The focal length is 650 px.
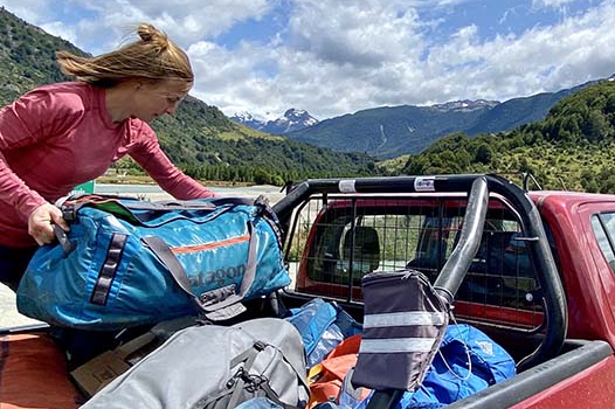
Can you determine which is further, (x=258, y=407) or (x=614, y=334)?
(x=614, y=334)

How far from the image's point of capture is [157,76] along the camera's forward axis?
2.57 metres

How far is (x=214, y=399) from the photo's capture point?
1.70m

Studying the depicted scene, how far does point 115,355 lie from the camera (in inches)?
90.2

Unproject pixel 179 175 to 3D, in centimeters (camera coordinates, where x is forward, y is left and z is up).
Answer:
(328, 57, 13)

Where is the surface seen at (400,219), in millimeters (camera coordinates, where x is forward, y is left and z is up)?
(3045, -448, -72)

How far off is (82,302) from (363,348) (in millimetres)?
906

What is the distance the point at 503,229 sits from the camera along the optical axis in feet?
8.60

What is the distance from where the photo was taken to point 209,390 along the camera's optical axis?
171cm

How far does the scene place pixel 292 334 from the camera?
2.27 meters

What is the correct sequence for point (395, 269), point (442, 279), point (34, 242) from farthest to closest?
point (395, 269) → point (34, 242) → point (442, 279)

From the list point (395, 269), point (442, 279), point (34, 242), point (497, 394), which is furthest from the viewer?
point (395, 269)

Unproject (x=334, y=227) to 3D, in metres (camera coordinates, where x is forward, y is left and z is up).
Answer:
(3.40, -0.16, -0.12)

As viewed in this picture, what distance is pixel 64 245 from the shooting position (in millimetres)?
2205

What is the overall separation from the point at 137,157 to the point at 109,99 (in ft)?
1.71

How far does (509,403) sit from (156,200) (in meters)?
1.64

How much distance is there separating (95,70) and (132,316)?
94 centimetres

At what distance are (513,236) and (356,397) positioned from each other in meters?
0.88

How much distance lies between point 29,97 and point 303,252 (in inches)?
61.9

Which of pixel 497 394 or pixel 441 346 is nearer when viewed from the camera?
pixel 497 394

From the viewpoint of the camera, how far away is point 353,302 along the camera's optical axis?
318 cm

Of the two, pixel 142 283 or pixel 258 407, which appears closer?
pixel 258 407

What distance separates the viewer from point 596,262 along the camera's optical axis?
2270 mm
